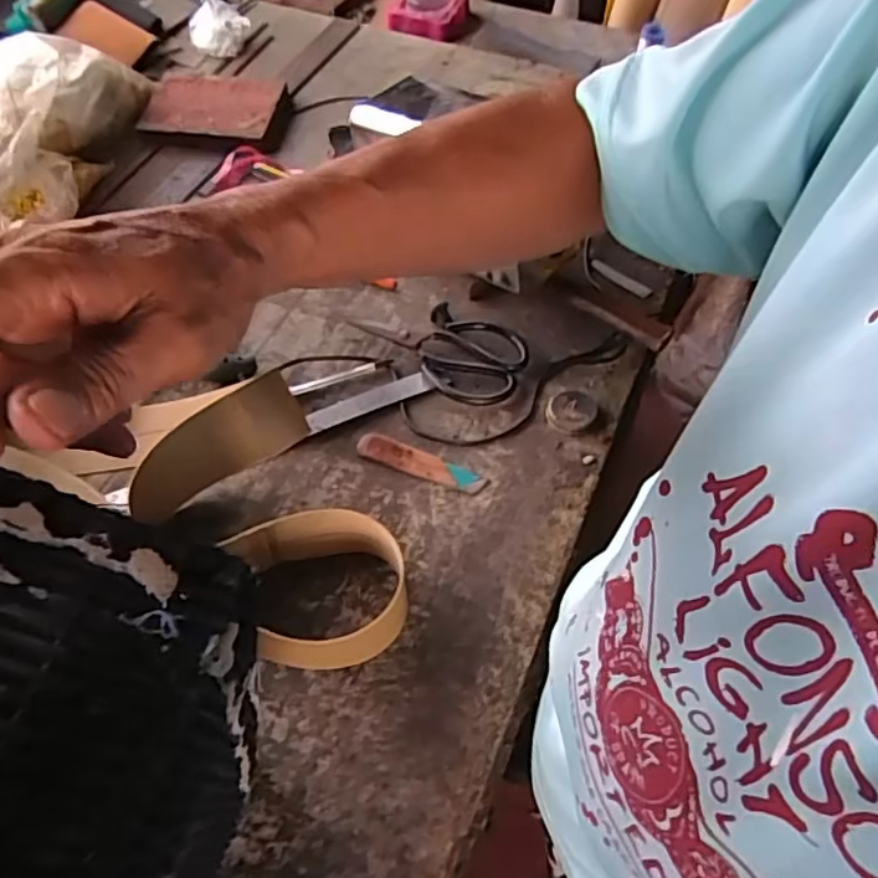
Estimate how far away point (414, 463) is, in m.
0.701
